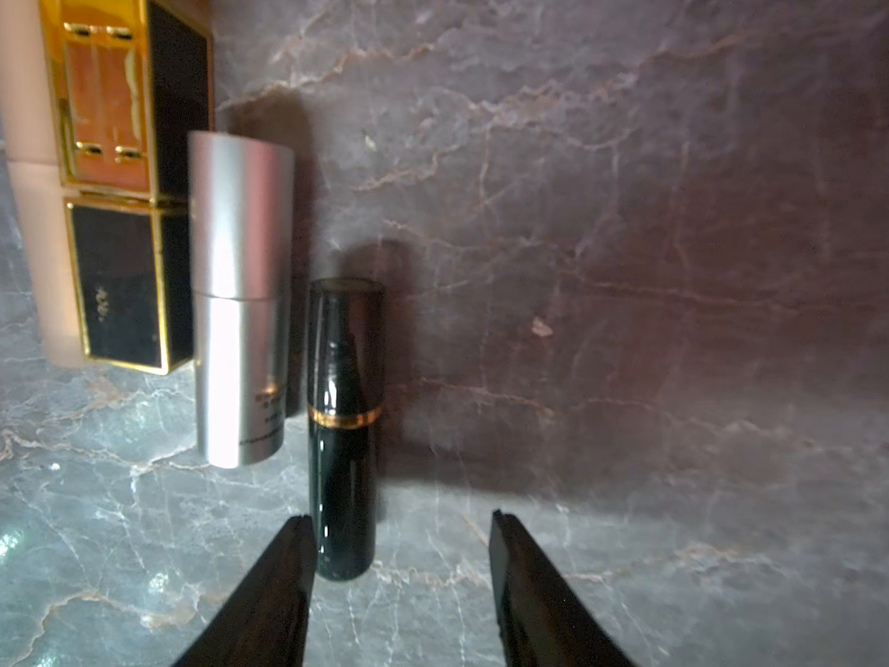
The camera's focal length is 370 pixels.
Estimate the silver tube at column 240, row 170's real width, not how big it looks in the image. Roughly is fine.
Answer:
22 mm wide.
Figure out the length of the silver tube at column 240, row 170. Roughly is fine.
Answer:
Maybe 76 mm.
